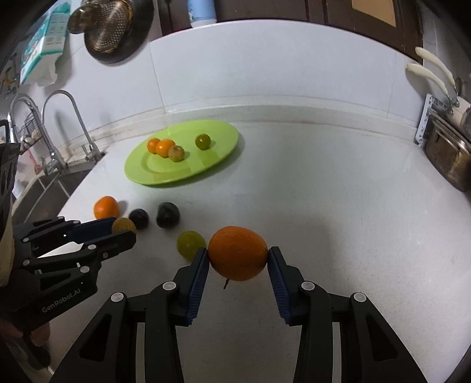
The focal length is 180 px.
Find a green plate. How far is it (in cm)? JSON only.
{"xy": [144, 168], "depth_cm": 28.1}
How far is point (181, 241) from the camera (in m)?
0.161
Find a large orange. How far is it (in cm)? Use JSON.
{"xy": [238, 252], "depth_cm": 10.0}
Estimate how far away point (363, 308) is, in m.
0.052
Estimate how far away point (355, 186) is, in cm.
21.9
